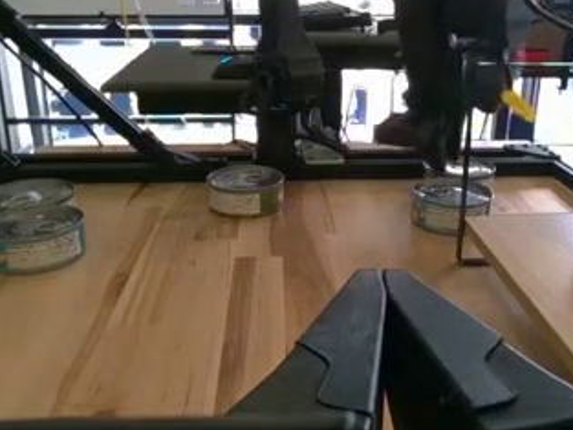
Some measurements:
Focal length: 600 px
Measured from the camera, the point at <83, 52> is three hundred sixty-two centimetres away.
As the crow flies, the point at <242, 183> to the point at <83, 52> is three hundred thirty-one centimetres.
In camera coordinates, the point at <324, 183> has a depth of seventy-six centimetres.
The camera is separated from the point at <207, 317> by forty-six centimetres.
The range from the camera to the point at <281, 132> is seventy-five centimetres.
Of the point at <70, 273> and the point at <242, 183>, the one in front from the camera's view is the point at <70, 273>.
